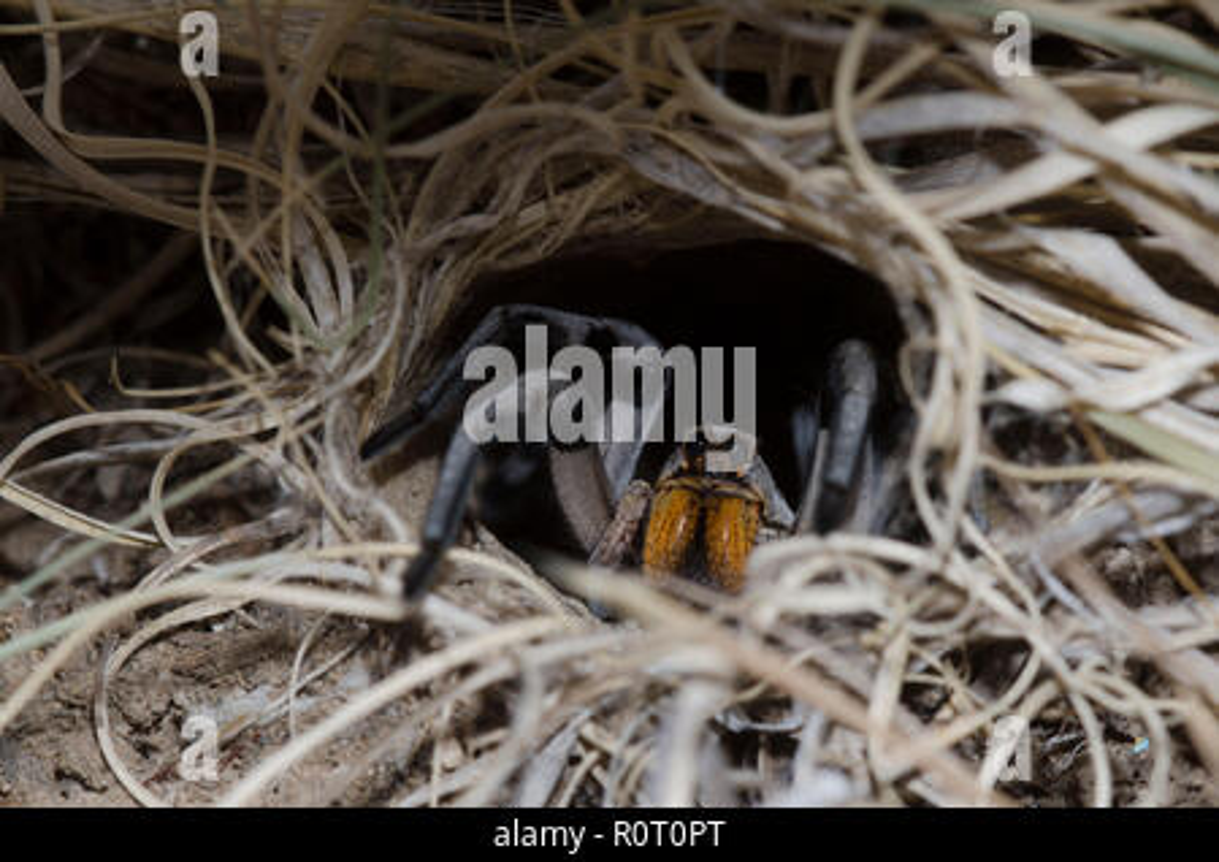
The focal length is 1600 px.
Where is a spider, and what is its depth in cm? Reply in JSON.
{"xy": [627, 478], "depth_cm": 10.2}
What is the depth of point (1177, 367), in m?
0.078
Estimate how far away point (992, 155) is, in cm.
8.4
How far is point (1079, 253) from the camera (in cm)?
8.0
